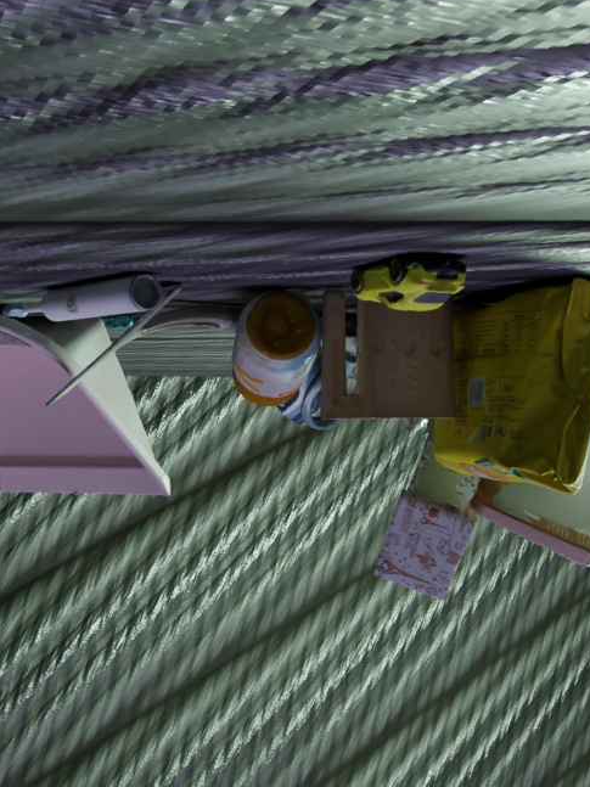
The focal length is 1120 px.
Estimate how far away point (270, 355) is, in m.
0.920
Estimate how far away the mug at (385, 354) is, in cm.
90.5
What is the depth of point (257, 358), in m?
0.983
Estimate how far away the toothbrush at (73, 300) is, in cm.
86.2
